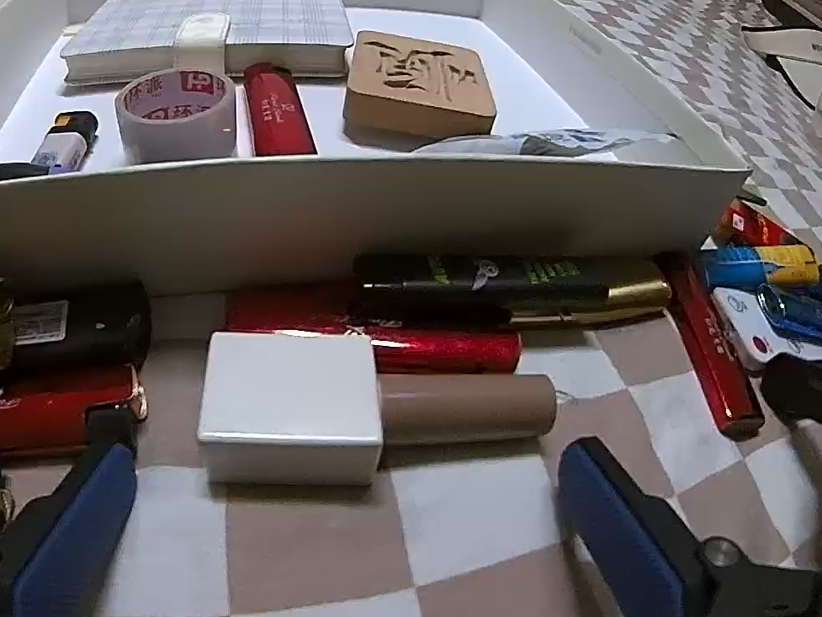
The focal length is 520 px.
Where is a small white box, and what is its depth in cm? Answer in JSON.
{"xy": [289, 408], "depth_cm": 10.7}
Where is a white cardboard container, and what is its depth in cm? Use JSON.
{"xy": [200, 226], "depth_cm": 12.6}
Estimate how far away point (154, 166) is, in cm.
10.9
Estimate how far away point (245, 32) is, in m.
0.227
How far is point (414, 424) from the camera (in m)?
0.114
